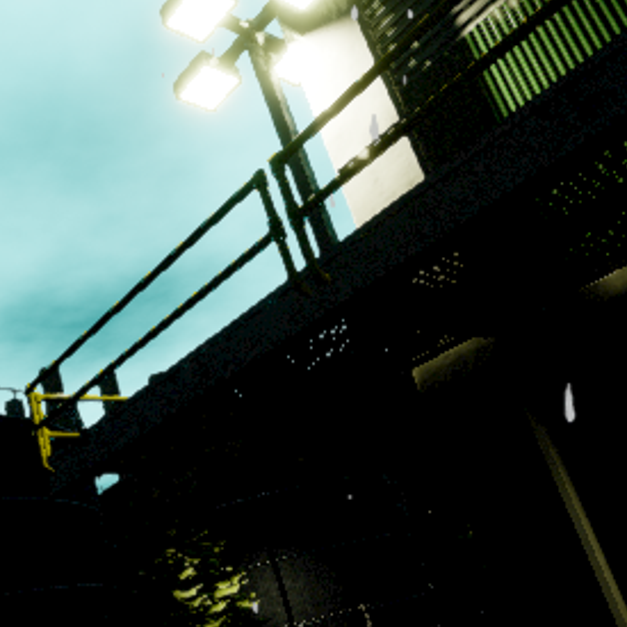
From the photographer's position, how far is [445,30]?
8.58m

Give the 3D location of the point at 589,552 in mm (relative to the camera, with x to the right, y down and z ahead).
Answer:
(2306, 2129, 6716)

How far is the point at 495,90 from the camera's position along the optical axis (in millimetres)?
8117

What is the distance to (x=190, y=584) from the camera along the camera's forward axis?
30.1 m

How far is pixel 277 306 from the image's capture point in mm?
5552

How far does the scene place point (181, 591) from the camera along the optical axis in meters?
26.8

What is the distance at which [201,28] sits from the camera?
9248 mm

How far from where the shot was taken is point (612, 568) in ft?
22.2

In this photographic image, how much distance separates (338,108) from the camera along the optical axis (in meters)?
5.25

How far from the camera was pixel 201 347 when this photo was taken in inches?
235
